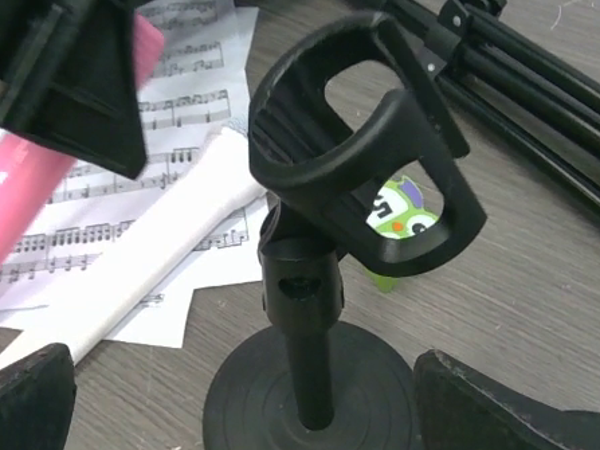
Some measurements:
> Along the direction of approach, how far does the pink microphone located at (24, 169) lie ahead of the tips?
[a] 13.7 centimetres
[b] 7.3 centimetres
a
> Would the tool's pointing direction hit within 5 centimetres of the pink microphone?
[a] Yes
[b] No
b
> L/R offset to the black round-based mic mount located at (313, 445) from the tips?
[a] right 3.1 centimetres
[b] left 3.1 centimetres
a
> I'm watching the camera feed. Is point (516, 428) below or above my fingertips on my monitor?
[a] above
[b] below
b
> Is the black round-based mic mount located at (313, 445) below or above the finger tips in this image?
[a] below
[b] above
a
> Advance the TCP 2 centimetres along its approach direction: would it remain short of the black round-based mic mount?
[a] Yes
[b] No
a
